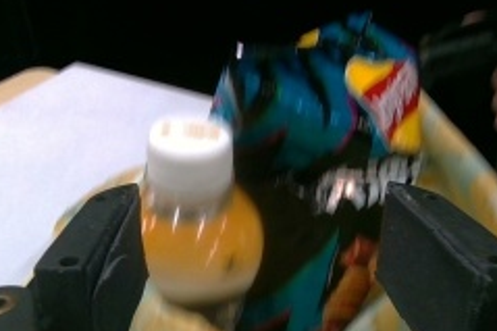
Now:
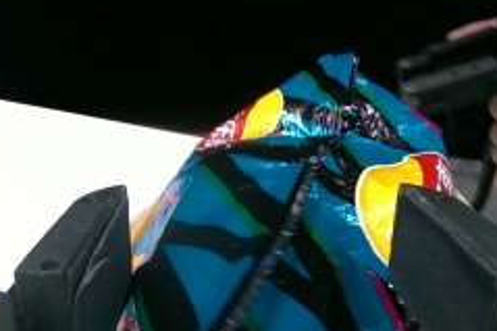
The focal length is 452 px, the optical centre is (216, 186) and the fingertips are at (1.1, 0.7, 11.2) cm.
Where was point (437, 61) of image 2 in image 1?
[450, 35]
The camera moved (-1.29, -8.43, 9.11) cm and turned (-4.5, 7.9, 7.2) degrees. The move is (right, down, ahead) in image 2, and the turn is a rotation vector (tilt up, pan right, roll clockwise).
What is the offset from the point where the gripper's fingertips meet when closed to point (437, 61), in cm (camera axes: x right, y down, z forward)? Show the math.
Match in image 1: (450, 35)
Lens distortion: small
With the camera's turn undone = (450, 35) rotated by (4.5, -7.9, -7.2) degrees = (360, -20)
Shift in y = -20 - 61 = -81 px
Pixels from centre = -20 - 186 = -206 px
Depth = (focal length * move down - pixels from centre * move ahead) / shift = (452 * (-8.43) - (-206) * 9.11) / (-81) = (-3810.36 - (-1876.66)) / (-81) = -1933.7 / (-81) = 23.9 cm
Right of the camera = (x - centre x) * depth / focal length = (437 - 216) * 23.9 / 452 = 11.7 cm
Down from the camera = (y - centre y) * depth / focal length = (61 - 186) * 23.9 / 452 = -6.6 cm
Offset = (right, down, depth) - fingertips = (11.7, -6.6, 23.9) - (1.1, 0.7, 11.2) = (10.6, -7.3, 12.7) cm
Between the fingers? no
